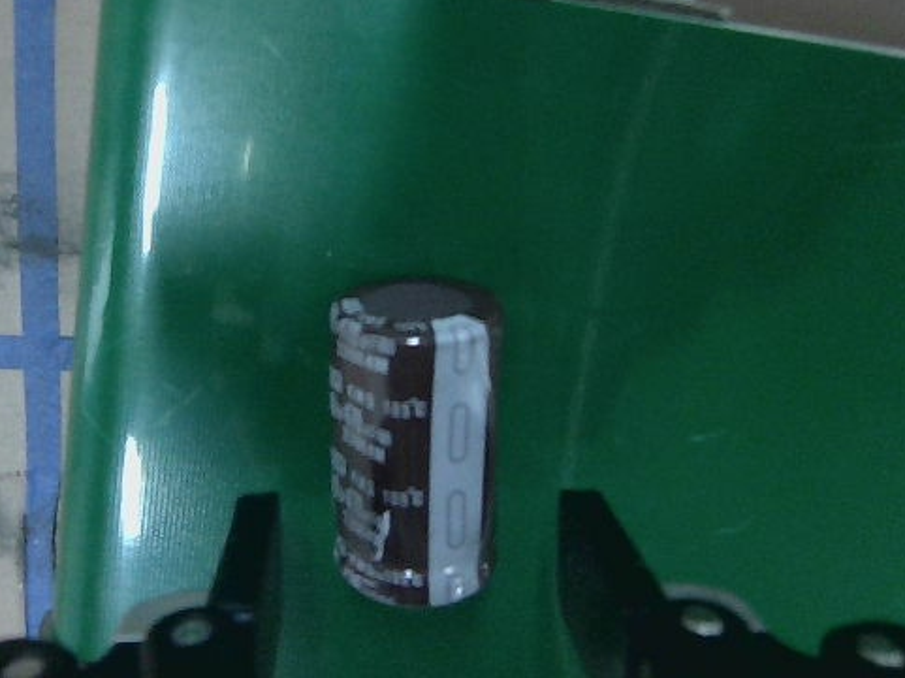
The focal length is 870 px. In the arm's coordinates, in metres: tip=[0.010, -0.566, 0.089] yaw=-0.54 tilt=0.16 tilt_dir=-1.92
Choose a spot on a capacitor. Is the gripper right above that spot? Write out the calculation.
Capacitor: at (416, 441)
Where the gripper would land: (415, 534)
Offset right in the image ≈ 0.000 m
Offset up in the image ≈ 0.019 m
Image right, in the arm's axes = (cos(yaw), sin(yaw)) = (cos(-0.54), sin(-0.54)) = (0.858, -0.514)
Image up, in the arm's axes = (-sin(yaw), cos(yaw)) = (0.514, 0.858)
Move = offset right × image right + offset up × image up = 0.000 × (0.858, -0.514) + 0.019 × (0.514, 0.858) = (0.010, 0.016) m
New position = tip + move = (0.010, -0.566) + (0.010, 0.016) = (0.020, -0.550) m
Distance to move = √(0.010² + 0.016²) = 0.019 m
Lined up (within 0.02 m)? 0.019 < 0.02, so yes
